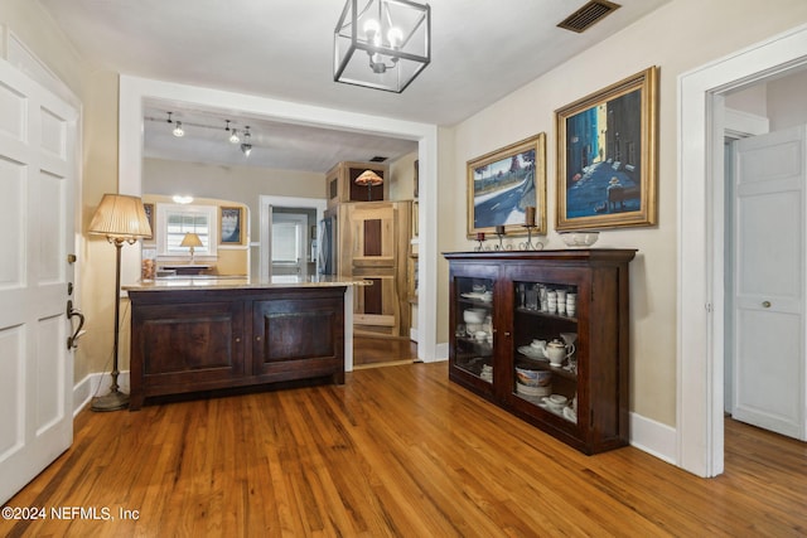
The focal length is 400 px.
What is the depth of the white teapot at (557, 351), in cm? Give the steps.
Edge pixels: (556, 338), (556, 367)
Actual size ≈ 19.2 cm
Apparent size = 367 - 338 = 29 px
Depth = focal length × actual size / apparent size = 400 × 19.2 / 29 = 264.8 cm
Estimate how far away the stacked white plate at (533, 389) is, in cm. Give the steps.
Edge pixels: (516, 388), (550, 392)
Actual size ≈ 23.9 cm
Apparent size = √((550 - 516)² + (392 - 388)²) = 34 px
Depth = focal length × actual size / apparent size = 400 × 23.9 / 34 = 281.2 cm
